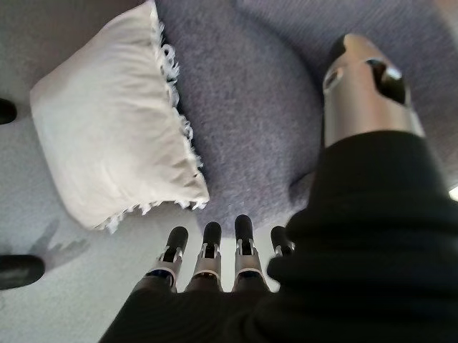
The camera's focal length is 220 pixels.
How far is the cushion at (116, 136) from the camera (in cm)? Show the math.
Real size ≈ 34.1 cm
Edges: (92, 39), (134, 206)
Apparent size = √((134 − 92)² + (206 − 39)²) = 172 px
Distance = focal length × real size ÷ apparent size = 220 × 34.1 ÷ 172 = 43.6 cm
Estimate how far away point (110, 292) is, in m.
0.567
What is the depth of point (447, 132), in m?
0.521
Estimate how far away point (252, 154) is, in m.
0.479
